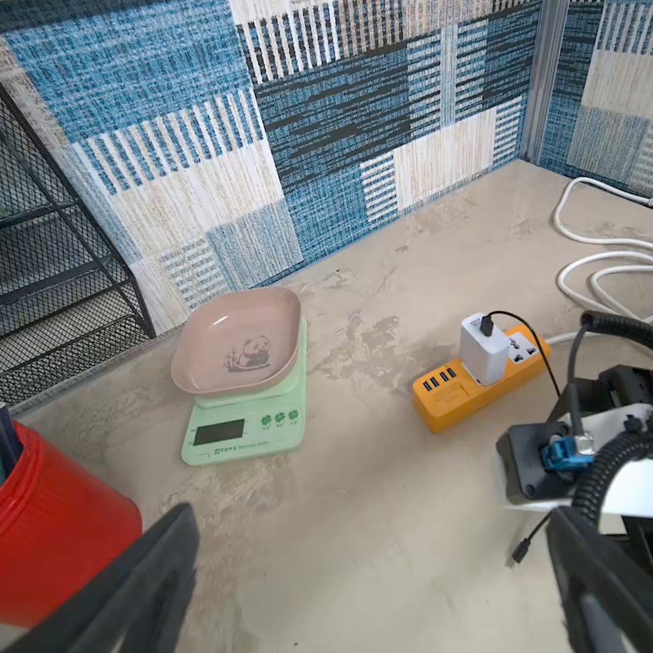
Query: how do i move the hand so it points straight at the black plug at (521, 554), left/right and up/down
Measure in cm. Round it. Number only. Use signs: + is right and down.
Result: (+12, +21)
Query: How far forward of the tool tip is the black plug at (521, 554), along the tool axis? Measure in cm. Round it. Number only.
Result: 12
Query: Does the white charger at (485, 350) lie on the left-hand or right-hand side of the gripper?
Result: right
Query: What distance along the pointing axis separates the jaws from the white charger at (485, 350)? Measure in cm. Round it. Number only.
Result: 24
